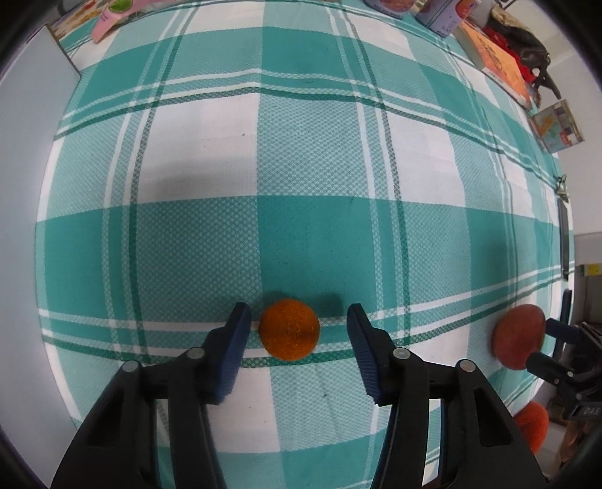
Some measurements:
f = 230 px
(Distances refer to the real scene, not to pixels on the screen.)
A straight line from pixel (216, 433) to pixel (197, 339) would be 7.3 cm long.
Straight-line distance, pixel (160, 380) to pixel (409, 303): 14.9 cm.
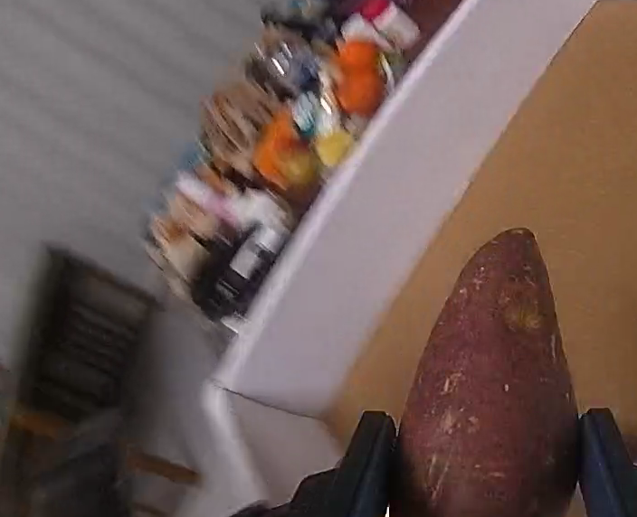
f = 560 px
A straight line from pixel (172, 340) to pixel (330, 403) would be 225.2 cm long.
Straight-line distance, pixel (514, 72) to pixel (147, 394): 254.8 cm.
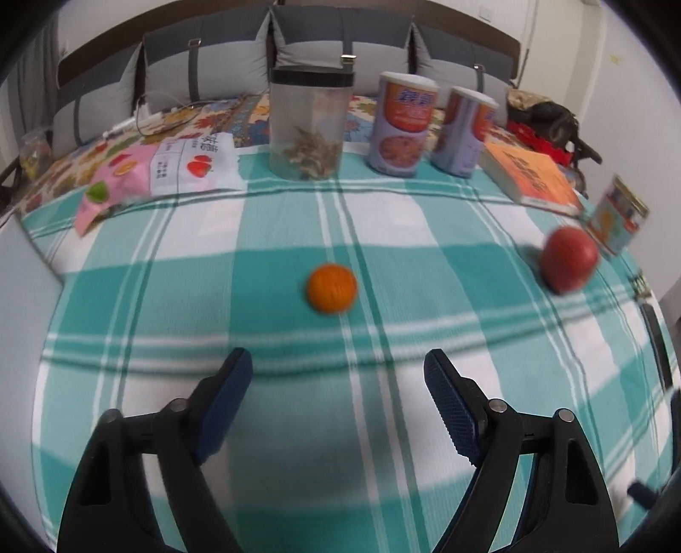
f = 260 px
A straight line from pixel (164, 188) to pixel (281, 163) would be 13.0 cm long.
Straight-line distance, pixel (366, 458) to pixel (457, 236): 20.3 cm.
